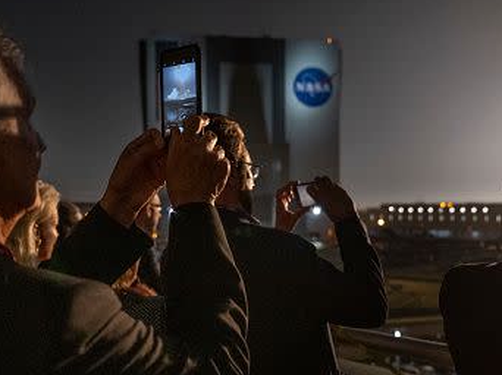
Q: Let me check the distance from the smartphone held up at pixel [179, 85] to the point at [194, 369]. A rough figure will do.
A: About 47cm
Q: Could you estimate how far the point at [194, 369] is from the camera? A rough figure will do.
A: About 78cm
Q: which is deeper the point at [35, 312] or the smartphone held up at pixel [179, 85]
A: The smartphone held up at pixel [179, 85]
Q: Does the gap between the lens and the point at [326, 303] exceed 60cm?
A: Yes
